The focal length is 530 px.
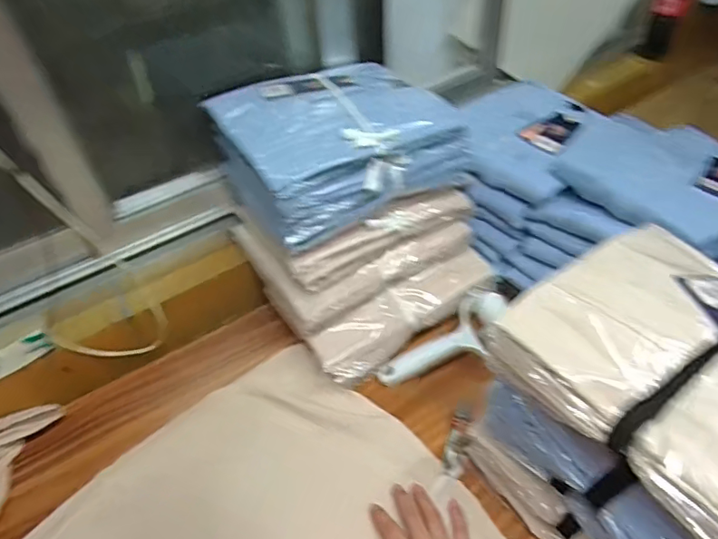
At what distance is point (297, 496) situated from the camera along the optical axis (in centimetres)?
56.5

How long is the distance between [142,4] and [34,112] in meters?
0.25

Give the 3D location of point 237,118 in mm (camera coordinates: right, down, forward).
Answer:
(-144, -178, 621)

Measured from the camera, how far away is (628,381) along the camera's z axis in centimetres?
37.5

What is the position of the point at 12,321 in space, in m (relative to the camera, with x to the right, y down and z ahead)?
(-0.440, 0.066, 0.666)

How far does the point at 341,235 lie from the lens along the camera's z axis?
0.63 meters

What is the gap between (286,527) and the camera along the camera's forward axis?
1.805 ft

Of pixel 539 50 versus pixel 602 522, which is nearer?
pixel 602 522

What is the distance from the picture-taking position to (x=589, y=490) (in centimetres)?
42.5

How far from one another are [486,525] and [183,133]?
0.71 m

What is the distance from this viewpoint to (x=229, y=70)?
82.1 centimetres

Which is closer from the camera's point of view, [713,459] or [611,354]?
[713,459]

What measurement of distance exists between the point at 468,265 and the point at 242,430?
0.35 metres

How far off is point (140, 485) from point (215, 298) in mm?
249

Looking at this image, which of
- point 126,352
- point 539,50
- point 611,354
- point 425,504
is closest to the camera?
point 611,354

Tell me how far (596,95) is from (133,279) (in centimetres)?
89.3

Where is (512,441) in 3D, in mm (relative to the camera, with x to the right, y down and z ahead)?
(148, 165, 504)

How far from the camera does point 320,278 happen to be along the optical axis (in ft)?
2.04

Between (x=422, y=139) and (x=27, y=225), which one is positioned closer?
(x=422, y=139)

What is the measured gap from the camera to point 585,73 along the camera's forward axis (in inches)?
39.39

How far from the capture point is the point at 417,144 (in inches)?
24.12

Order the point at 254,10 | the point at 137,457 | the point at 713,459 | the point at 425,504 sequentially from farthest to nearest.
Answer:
1. the point at 254,10
2. the point at 137,457
3. the point at 425,504
4. the point at 713,459

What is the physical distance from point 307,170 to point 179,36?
363 mm
